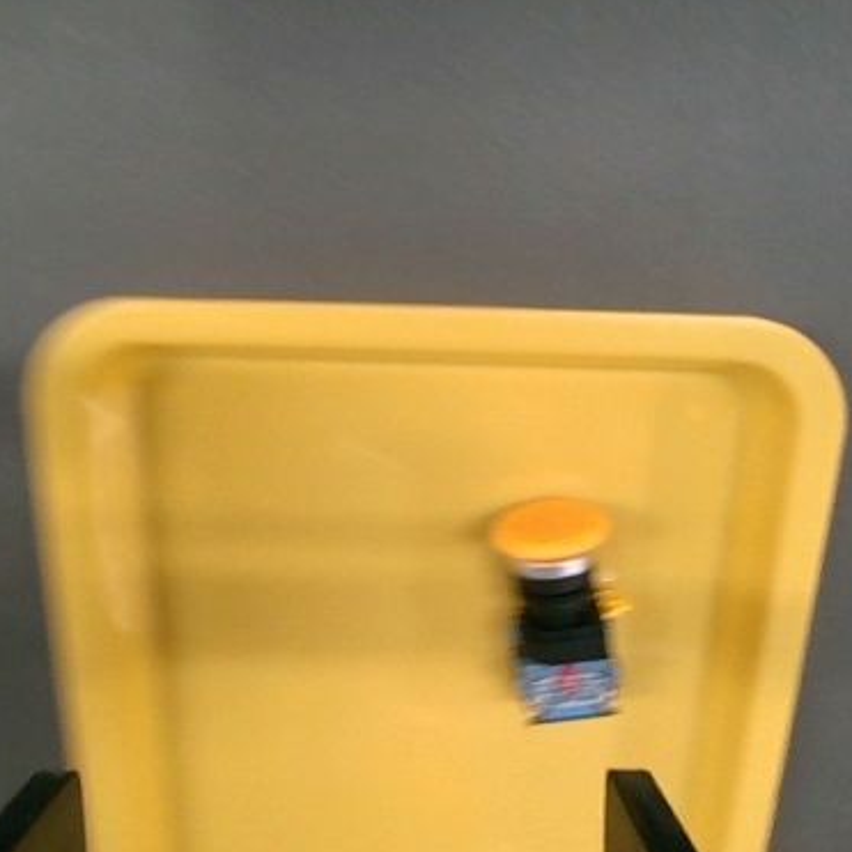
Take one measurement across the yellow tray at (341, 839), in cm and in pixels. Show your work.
Actual size ≈ 27.0 cm
Edges: (58, 668), (800, 668)
Apparent size = 800 - 58 = 742 px
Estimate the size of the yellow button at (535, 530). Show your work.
Actual size ≈ 4.1 cm
Edges: (490, 530), (609, 530)
Apparent size = 609 - 490 = 119 px
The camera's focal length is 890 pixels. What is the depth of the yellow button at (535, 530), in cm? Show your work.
Distance from the camera = focal length × actual size / apparent size = 890 × 4.1 / 119 = 30.7 cm
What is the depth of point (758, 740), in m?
0.32
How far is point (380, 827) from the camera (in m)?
0.38
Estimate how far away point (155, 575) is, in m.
0.34
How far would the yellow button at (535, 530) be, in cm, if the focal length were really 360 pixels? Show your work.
Distance from the camera = focal length × actual size / apparent size = 360 × 4.1 / 119 = 12.4 cm
